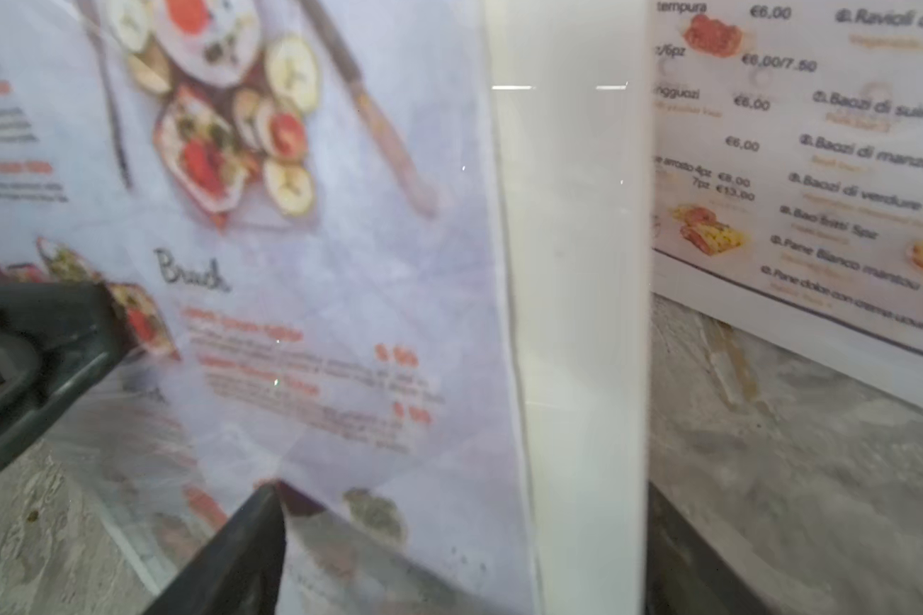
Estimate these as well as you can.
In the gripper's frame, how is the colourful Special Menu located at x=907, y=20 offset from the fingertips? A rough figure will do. The fingertips will meet the colourful Special Menu located at x=907, y=20 after a gripper-frame move of 4 inches to the right, 3 inches up and 2 inches forward.
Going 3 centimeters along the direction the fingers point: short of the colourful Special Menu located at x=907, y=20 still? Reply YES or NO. YES
